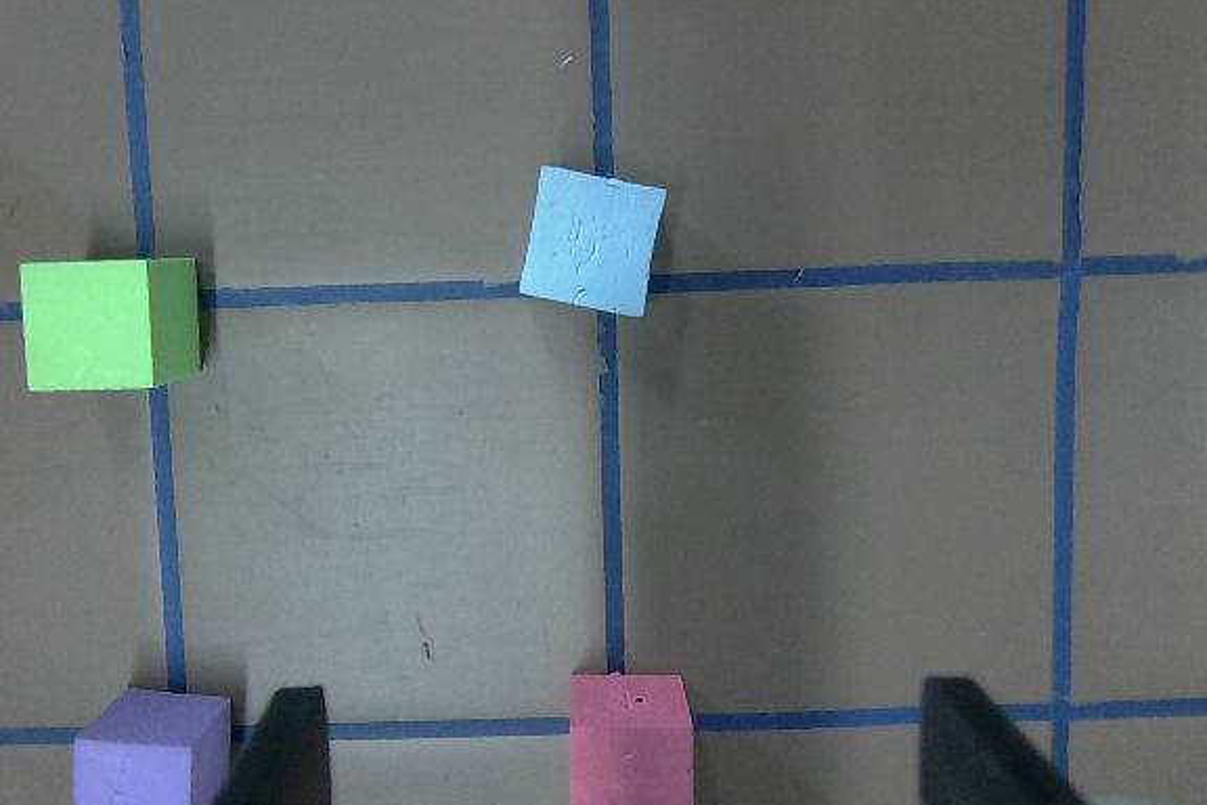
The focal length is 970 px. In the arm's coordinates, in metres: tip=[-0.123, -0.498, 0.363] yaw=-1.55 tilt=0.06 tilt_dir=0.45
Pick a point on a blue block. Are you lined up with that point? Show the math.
Blue block: at (594, 225)
Where the gripper would land: (584, 426)
Offset right in the image ≈ 0.005 m
Offset up in the image ≈ 0.103 m
Image right, in the arm's axes = (cos(yaw), sin(yaw)) = (cos(-1.55), sin(-1.55)) = (0.021, -1.000)
Image up, in the arm's axes = (-sin(yaw), cos(yaw)) = (1.000, 0.021)
Move = offset right × image right + offset up × image up = 0.005 × (0.021, -1.000) + 0.103 × (1.000, 0.021) = (0.103, -0.003) m
Goal = tip + move = (-0.123, -0.498) + (0.103, -0.003) = (-0.020, -0.501) m
Length of the move = √(0.103² + (-0.003)²) = 0.103 m
Lined up (within 0.02 m)? 0.103 ≥ 0.02, so no
